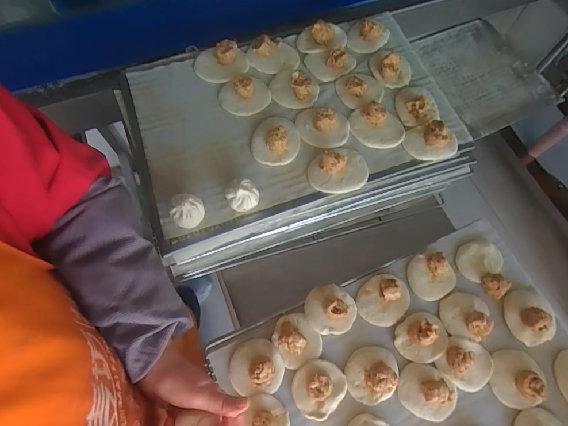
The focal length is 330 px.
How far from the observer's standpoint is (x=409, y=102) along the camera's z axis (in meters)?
0.61

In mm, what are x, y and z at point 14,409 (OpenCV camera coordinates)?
(-166, 122, 198)

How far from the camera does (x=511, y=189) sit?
155.3cm

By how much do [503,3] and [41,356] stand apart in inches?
53.69

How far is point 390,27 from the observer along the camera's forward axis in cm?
71.0

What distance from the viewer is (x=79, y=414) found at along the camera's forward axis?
0.25m

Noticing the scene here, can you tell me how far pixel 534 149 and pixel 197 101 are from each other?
1.48 metres

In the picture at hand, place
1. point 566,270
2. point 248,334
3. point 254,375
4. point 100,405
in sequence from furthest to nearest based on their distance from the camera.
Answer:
point 566,270 → point 248,334 → point 254,375 → point 100,405

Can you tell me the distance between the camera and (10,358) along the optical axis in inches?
7.94

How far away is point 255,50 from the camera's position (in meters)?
0.68

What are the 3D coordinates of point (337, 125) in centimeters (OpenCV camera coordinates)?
(10.0, -16.2, 61.8)

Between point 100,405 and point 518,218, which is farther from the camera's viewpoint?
point 518,218

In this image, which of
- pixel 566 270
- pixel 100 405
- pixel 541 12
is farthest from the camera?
pixel 566 270

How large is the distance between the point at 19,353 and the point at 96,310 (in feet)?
0.42

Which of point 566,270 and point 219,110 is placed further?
point 566,270

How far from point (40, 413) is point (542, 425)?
2.212 ft

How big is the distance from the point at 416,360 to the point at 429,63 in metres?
0.90

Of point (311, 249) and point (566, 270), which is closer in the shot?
point (311, 249)

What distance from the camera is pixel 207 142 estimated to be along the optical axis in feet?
2.09

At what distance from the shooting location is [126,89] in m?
0.68

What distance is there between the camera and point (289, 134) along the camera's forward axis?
2.003ft

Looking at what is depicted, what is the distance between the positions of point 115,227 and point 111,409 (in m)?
0.18

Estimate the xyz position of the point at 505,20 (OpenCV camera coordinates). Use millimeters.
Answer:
(735, -635, 1104)
